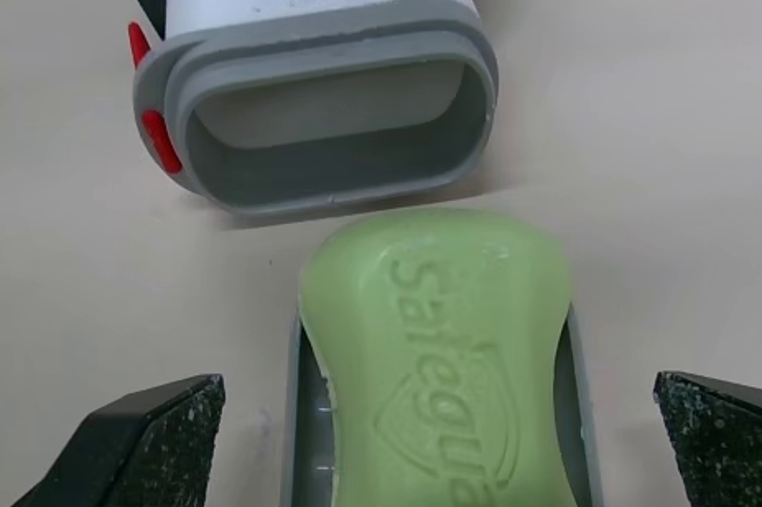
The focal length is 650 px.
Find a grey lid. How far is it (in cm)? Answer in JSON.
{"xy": [199, 68], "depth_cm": 11.2}
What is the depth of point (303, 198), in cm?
13.2
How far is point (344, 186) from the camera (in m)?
0.13
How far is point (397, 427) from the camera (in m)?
0.09
